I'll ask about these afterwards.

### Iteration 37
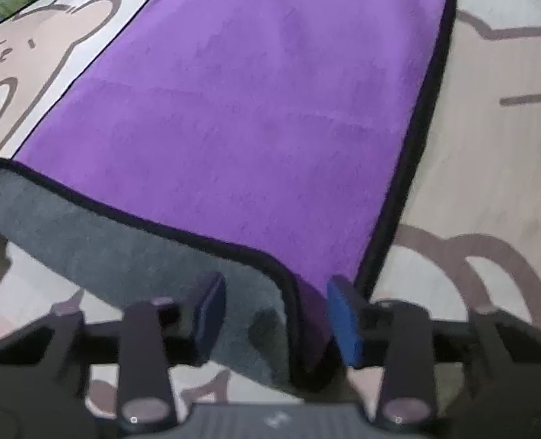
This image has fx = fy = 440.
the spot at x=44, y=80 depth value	385 mm
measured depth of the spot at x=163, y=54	330 mm
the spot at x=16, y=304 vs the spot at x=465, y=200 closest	the spot at x=465, y=200
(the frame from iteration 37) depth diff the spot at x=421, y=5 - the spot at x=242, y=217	50 mm

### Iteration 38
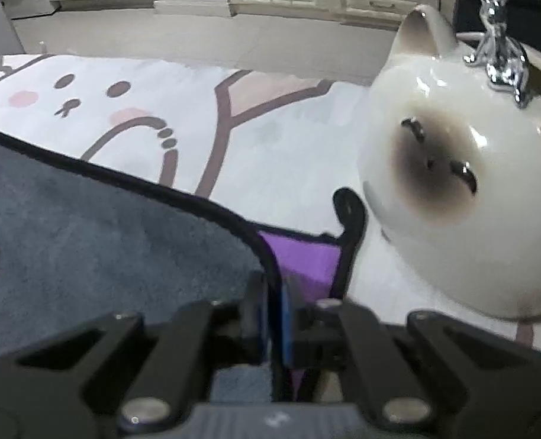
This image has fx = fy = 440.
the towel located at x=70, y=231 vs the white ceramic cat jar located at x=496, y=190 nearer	the white ceramic cat jar
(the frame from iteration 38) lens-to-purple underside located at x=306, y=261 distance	255 mm
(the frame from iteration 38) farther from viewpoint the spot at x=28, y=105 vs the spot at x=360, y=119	the spot at x=28, y=105
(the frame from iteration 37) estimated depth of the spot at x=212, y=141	263 mm
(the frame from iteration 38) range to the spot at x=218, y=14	2021 mm
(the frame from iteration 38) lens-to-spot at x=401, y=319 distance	230 mm
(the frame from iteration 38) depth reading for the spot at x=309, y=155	310 mm
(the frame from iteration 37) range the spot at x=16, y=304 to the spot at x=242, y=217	160 mm
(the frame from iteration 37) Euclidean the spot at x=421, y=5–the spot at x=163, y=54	205 mm
